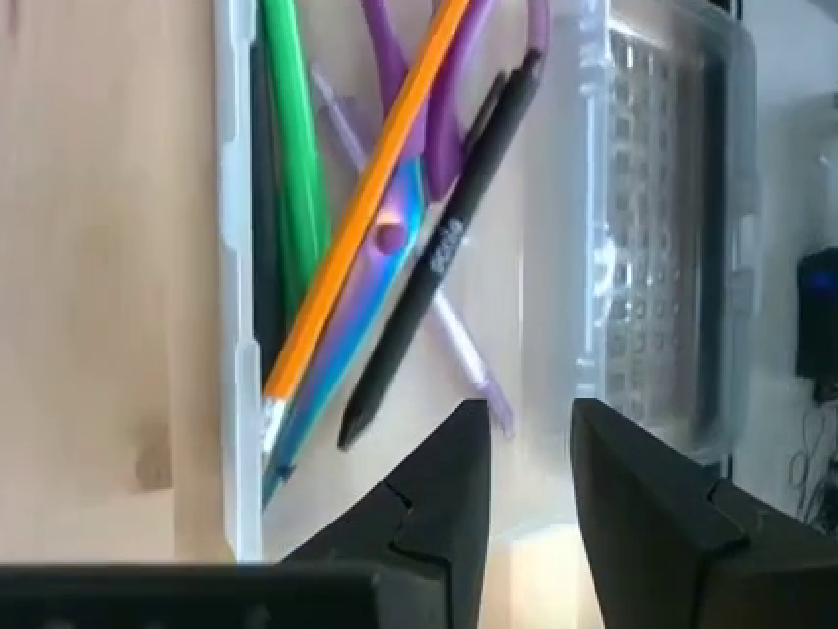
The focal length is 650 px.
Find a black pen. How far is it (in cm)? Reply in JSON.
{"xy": [515, 97], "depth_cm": 21.4}
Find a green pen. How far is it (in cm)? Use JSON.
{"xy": [304, 221], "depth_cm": 18.1}
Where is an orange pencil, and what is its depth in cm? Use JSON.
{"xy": [361, 208], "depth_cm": 18.4}
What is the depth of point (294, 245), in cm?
18.1
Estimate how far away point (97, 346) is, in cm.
16.2
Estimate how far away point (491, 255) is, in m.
0.240
